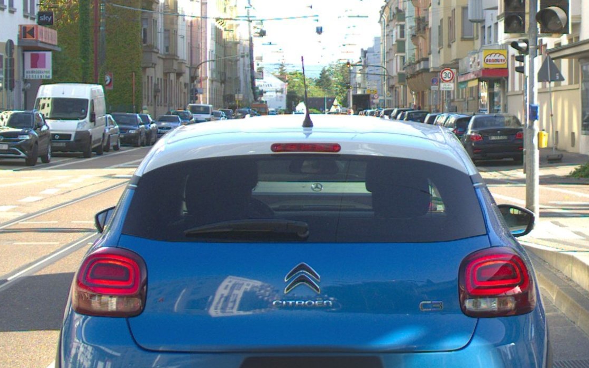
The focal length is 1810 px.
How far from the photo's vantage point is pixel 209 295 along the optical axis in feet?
19.3

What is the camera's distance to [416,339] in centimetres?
585

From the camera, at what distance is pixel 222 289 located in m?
5.90

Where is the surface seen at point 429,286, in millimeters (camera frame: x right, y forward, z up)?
(438, 5902, -333)

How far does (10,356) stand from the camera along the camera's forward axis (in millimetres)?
11201

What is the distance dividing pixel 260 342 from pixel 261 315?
0.09 metres

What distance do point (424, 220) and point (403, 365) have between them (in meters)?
0.49

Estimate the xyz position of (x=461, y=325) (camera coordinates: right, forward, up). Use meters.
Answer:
(0.54, 5.88, -0.46)

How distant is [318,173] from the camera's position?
6086mm

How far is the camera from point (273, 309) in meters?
5.88

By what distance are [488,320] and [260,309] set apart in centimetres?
74

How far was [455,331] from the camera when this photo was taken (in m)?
5.89

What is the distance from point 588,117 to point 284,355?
53645mm

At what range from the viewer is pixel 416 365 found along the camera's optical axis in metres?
5.81

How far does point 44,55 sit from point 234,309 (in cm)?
6631

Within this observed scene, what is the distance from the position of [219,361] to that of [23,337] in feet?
21.2

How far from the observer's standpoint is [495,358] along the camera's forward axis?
5849 millimetres

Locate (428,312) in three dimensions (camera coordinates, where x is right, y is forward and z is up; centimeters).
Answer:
(44, 588, -42)
